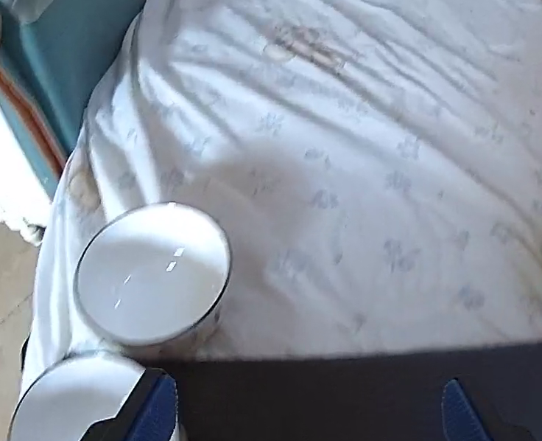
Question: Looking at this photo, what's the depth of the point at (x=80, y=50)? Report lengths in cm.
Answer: 47.5 cm.

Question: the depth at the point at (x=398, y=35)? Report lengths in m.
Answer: 0.564 m.

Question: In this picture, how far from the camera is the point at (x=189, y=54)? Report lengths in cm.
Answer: 55.0 cm.

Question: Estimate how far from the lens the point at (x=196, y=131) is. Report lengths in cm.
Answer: 45.7 cm.

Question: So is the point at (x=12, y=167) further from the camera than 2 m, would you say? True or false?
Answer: False.

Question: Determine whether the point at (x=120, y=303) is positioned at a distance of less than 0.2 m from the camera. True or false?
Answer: False.

